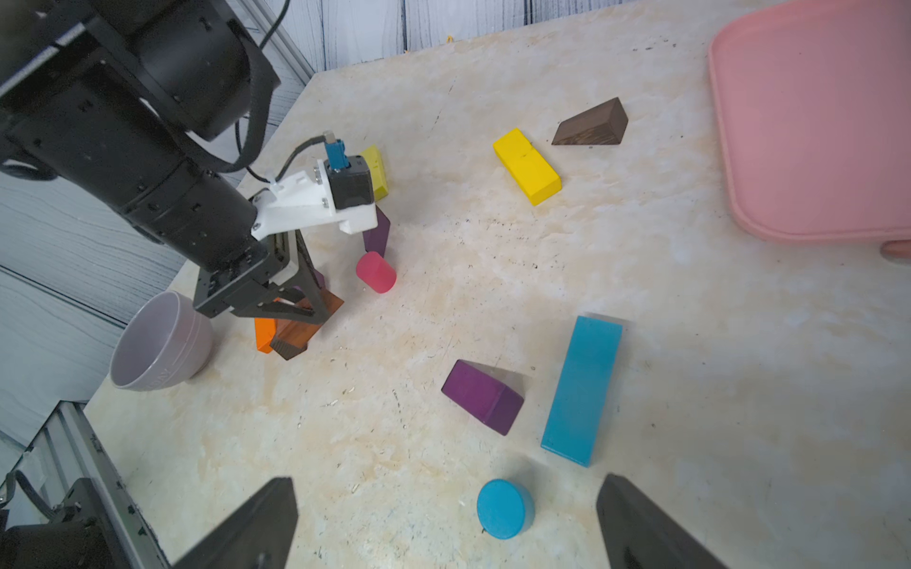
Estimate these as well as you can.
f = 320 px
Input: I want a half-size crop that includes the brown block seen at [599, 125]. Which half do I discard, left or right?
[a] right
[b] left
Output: [b] left
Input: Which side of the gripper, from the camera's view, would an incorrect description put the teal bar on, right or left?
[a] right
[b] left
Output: [b] left
